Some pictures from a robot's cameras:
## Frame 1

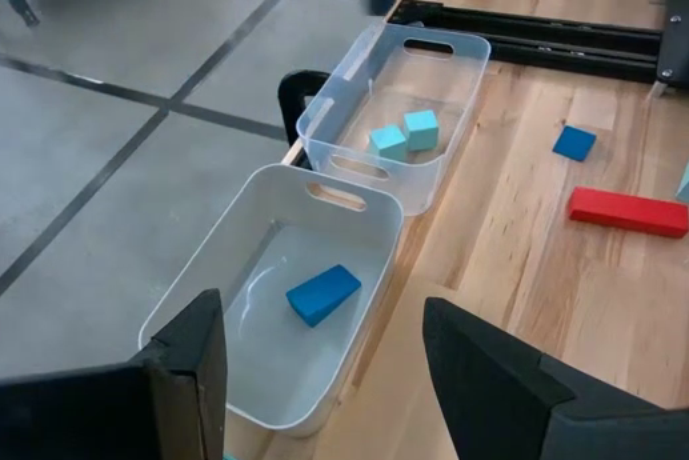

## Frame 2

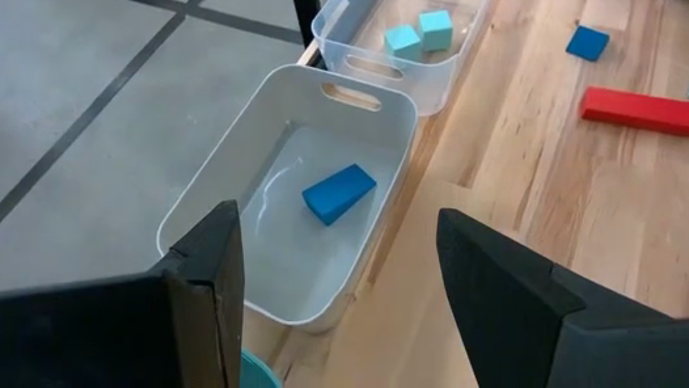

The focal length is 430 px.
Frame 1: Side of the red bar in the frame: right.
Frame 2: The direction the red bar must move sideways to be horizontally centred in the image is left.
